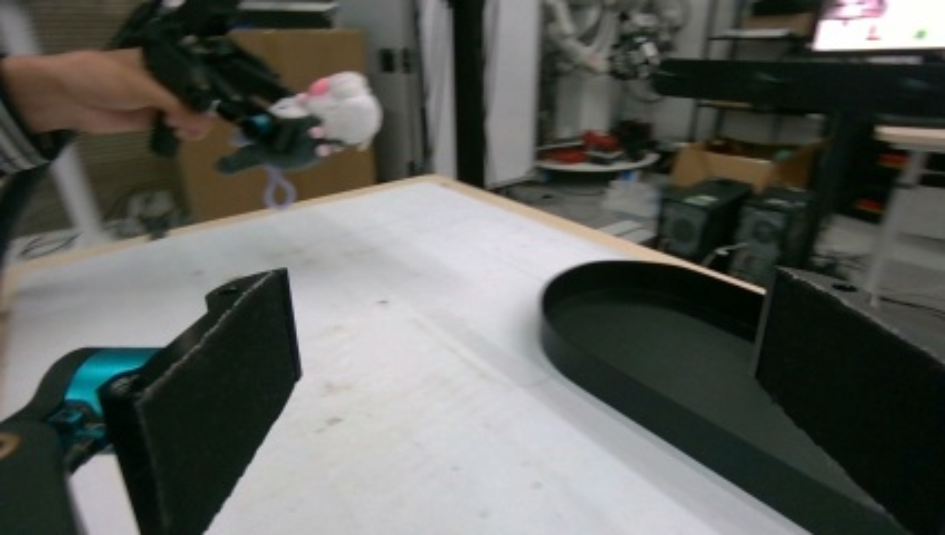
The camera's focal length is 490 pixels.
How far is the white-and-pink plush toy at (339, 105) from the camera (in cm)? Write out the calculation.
Real size ≈ 5.6 cm
Endpoints: (328, 75), (355, 146)
Size in pixels = √((355 - 328)² + (146 - 75)²) = 76 px
Distance from the camera = focal length × real size / size in pixels = 490 × 5.6 / 76 = 36.1 cm
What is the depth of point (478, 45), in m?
1.40
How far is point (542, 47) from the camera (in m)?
2.76
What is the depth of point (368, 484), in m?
0.25
